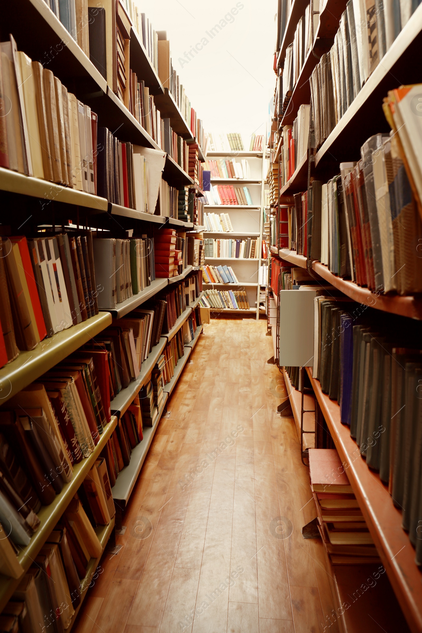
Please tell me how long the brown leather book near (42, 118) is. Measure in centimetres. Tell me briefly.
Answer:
Estimated 22.9 centimeters.
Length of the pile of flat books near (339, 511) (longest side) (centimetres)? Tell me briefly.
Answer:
Roughly 29.6 centimeters.
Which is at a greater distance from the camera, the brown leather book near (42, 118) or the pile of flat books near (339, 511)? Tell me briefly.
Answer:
The pile of flat books is farther.
